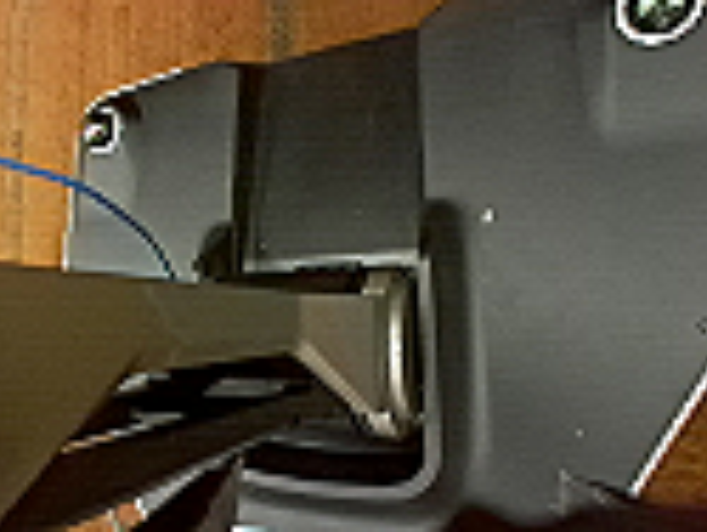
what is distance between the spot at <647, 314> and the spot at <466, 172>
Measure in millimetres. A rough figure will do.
161 millimeters
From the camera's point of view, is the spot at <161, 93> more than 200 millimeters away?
yes
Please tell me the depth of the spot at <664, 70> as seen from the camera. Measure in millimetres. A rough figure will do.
373 millimeters
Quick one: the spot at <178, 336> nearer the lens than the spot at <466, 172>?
yes
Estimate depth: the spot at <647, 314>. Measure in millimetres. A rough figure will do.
356 millimeters
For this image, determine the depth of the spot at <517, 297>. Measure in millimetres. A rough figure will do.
381 millimeters
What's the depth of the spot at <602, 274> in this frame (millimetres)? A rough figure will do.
369 millimeters
